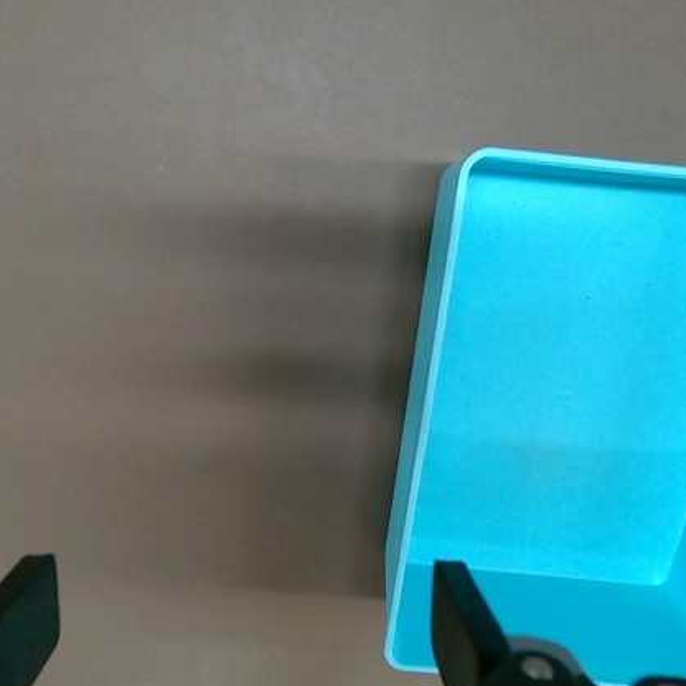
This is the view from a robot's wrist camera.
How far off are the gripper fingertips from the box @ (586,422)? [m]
Close to 0.366 m.
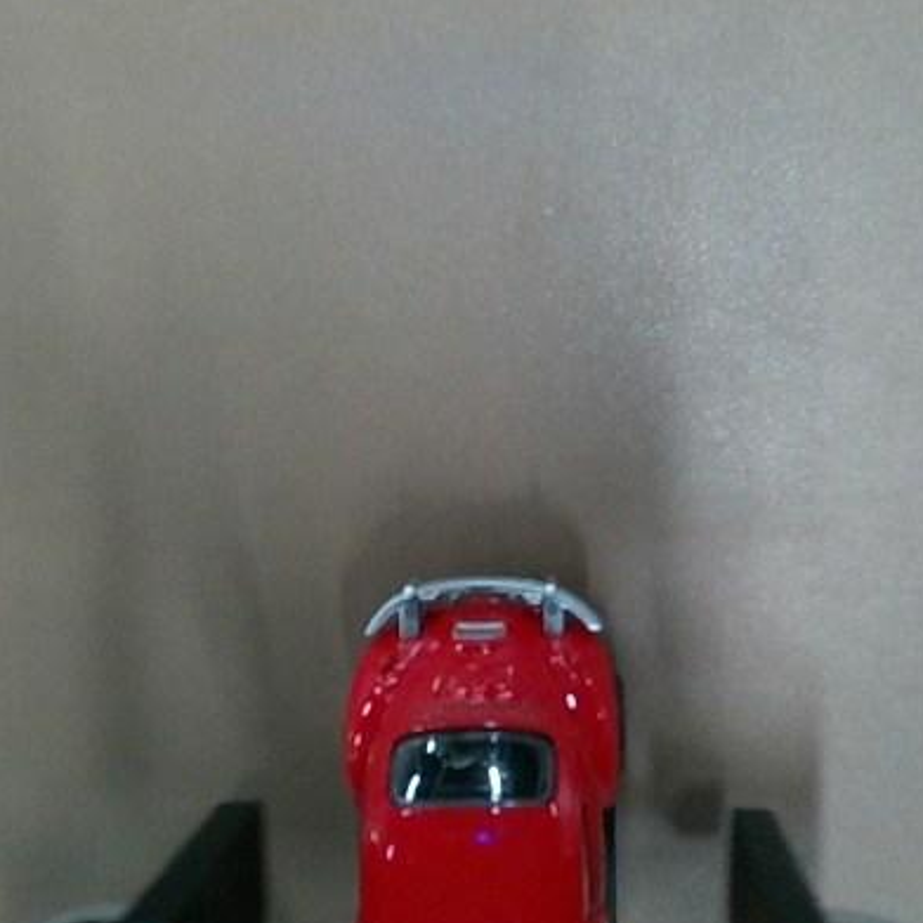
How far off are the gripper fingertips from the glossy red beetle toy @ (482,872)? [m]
Close to 0.042 m.
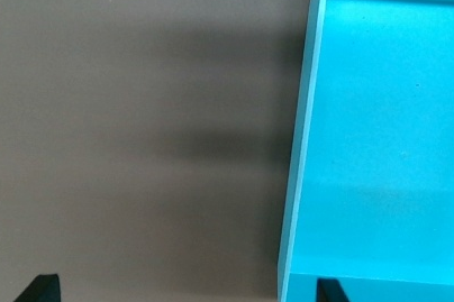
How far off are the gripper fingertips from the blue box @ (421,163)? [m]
Close to 0.345 m.
